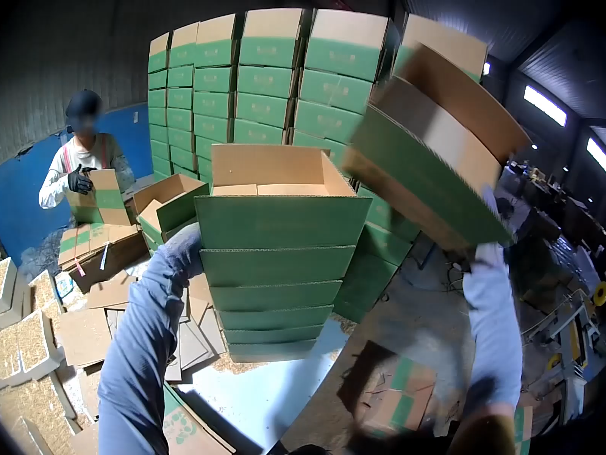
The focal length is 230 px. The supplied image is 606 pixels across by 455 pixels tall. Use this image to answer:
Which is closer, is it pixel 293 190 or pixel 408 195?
pixel 408 195

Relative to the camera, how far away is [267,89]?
0.57m

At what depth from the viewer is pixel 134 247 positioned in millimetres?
787

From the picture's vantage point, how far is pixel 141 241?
31.78 inches

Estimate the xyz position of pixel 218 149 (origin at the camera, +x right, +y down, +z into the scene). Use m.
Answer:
(-0.168, -0.154, 0.422)

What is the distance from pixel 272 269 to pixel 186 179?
28.64 inches

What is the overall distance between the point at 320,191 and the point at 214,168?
0.23 metres

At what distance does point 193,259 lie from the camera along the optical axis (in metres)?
0.31

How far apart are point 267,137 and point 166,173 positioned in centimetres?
68.2

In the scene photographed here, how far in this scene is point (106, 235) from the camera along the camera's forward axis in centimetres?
73.9

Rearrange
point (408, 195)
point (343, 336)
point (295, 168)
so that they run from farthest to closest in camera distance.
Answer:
point (343, 336)
point (295, 168)
point (408, 195)

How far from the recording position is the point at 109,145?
2.688ft

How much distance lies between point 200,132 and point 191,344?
2.470 feet

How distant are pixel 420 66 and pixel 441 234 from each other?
0.27m

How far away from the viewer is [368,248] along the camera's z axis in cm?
68.3

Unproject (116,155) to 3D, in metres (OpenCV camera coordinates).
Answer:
(-0.957, -0.368, 0.867)

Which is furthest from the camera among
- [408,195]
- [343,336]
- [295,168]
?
[343,336]

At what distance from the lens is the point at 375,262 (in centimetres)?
69.3

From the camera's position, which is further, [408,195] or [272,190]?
[272,190]

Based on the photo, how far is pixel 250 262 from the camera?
355 mm

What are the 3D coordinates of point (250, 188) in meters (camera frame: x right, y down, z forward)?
(-0.108, -0.080, 0.469)

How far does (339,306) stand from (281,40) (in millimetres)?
871
